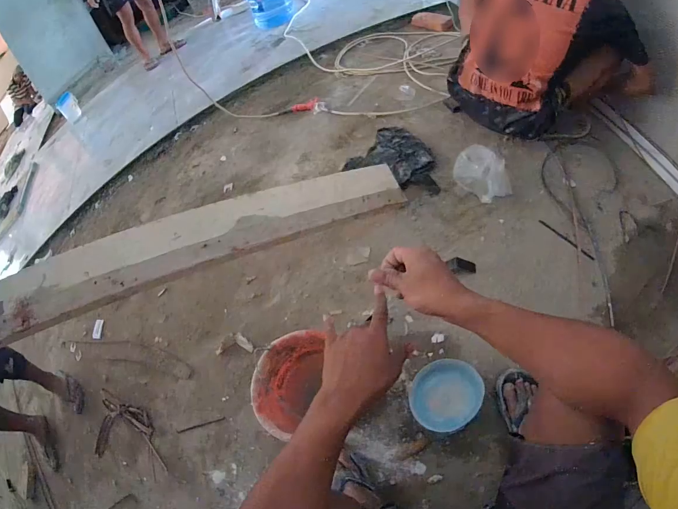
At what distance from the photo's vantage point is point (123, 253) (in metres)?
0.692

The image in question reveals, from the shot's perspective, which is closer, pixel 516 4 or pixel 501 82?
pixel 516 4

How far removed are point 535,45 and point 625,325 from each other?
76.8 cm

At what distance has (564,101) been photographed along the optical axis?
832 millimetres

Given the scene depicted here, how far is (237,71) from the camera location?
172.7cm

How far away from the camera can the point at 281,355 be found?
795mm

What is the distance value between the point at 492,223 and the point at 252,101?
120.5 cm

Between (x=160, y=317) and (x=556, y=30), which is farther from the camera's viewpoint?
(x=160, y=317)

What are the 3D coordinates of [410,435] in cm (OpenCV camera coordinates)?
(15.2, 42.0, 75.2)

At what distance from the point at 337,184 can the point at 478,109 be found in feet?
1.630

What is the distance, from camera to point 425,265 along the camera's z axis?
0.408 metres

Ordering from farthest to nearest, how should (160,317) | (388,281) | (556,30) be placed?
(160,317)
(556,30)
(388,281)

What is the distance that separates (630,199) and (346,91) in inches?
46.01

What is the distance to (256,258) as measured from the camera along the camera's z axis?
113.2 centimetres

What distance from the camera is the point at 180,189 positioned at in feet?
4.616

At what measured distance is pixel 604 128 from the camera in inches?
39.32

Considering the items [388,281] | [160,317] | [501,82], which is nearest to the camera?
[388,281]

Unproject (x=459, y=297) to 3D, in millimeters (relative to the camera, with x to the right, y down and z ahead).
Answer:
(129, 46, 373)

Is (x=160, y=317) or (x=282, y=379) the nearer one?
(x=282, y=379)

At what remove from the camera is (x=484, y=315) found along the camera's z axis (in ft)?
1.166

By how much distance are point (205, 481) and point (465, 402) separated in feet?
2.473

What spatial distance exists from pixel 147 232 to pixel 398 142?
2.750 ft

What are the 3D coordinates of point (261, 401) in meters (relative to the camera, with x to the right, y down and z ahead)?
(-0.185, 0.329, 0.762)
